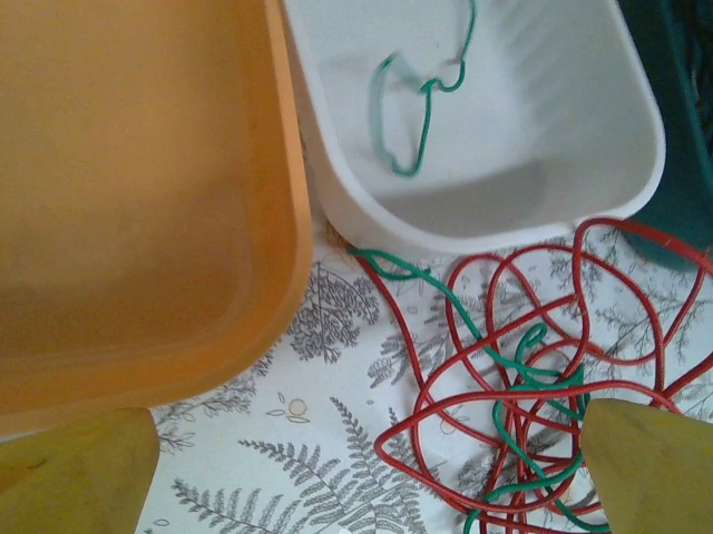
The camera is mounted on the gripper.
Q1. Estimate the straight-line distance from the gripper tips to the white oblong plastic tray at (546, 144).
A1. 21.7 cm

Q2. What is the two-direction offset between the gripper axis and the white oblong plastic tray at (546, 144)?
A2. 10.5 cm to the right and 2.7 cm up

